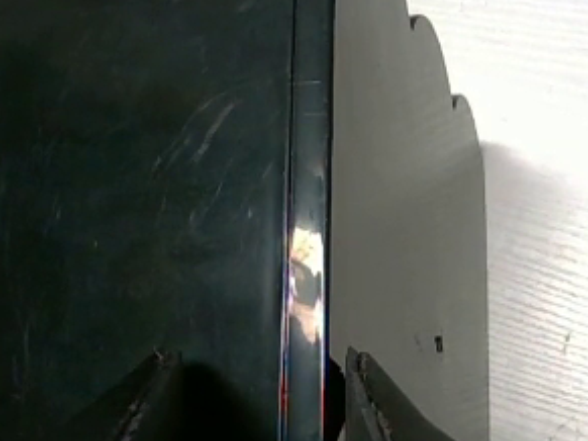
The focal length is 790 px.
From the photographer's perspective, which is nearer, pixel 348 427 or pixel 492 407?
pixel 348 427

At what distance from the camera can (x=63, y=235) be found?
0.528ft

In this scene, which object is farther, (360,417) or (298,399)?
(298,399)

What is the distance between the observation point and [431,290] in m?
0.21

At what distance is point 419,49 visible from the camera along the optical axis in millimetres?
215

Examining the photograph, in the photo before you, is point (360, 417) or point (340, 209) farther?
point (340, 209)

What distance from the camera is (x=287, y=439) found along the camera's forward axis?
0.13m

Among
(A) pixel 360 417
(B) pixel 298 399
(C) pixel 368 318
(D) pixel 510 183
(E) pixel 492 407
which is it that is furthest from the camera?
(D) pixel 510 183

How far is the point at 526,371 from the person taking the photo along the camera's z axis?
0.30 m

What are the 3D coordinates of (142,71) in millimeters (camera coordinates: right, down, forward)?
(-31, -30, 163)

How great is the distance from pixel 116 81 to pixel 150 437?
0.271 feet

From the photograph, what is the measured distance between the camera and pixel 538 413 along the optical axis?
29.2 cm

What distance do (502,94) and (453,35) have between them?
36 millimetres

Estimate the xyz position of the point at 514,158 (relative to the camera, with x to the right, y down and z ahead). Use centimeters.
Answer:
(8.9, -2.4, 32.2)

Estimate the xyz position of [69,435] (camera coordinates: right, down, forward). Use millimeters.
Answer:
(-28, 27, 98)

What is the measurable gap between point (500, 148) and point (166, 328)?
21.5 cm

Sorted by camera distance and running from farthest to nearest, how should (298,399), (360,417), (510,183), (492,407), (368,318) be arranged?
(510,183)
(492,407)
(368,318)
(298,399)
(360,417)

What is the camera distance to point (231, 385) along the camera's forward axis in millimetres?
137

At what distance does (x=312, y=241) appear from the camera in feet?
0.45

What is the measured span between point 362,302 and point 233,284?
0.03m

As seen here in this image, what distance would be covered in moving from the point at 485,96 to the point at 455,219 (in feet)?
0.33

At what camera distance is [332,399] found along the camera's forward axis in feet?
0.43

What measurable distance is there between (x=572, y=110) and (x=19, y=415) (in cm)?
24.6
